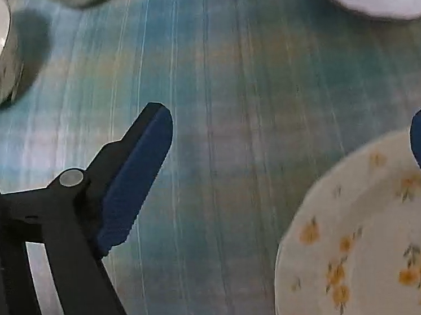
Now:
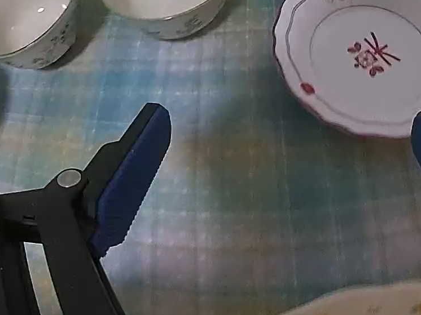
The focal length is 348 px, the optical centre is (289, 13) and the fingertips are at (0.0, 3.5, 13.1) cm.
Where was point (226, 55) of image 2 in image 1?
out of view
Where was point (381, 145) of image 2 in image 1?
[393, 34]
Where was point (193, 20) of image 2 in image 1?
out of view
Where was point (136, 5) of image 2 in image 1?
out of view
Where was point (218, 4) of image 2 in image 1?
out of view
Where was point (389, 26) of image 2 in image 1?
out of view
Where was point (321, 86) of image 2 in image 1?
out of view
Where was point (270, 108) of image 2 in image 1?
[298, 12]
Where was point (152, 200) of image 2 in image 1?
[204, 96]
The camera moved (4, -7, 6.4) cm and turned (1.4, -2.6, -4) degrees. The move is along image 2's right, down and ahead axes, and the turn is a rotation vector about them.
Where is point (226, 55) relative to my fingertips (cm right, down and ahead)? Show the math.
In image 1: out of view, so can't triangulate
Estimated depth ≈ 31.2 cm
Right of the camera = (x - centre x) * depth / focal length = (226 - 289) * 31.2 / 348 = -5.6 cm
Down from the camera = (y - centre y) * depth / focal length = (55 - 13) * 31.2 / 348 = 3.8 cm
From the fingertips = (right, down, depth) - fingertips = (-5.6, 3.8, 31.2) - (0.0, 3.5, 13.1) = (-5.6, 0.3, 18.1) cm
Between the fingers? no
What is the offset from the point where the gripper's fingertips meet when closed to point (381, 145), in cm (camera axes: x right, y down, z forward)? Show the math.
In image 1: (393, 34)
Lens distortion: too large to triangulate
Estimated depth ≈ 25.7 cm
Right of the camera ≈ 7.4 cm
Down from the camera ≈ 10.6 cm
From the fingertips = (right, down, depth) - fingertips = (7.4, 10.6, 25.7) - (0.0, 3.5, 13.1) = (7.4, 7.1, 12.6) cm
Between the fingers? no
